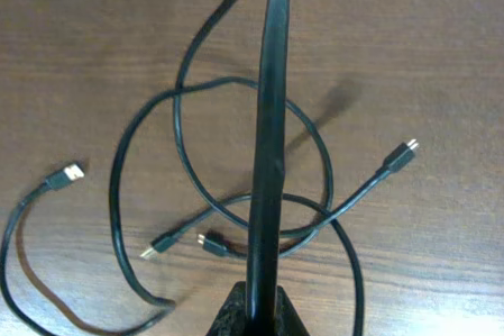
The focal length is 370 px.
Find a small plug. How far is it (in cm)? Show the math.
Location: (71, 173)
Opposite edges: (48, 185), (81, 168)
Span in the image = √((81 − 48)² + (185 − 168)²) = 37 px
True span ≈ 3.4 cm
Depth = focal length × true span / span in the image = 370 × 3.4 / 37 = 34.0 cm
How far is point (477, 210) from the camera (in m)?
0.299
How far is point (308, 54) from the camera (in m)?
0.313
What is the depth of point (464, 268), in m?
0.300
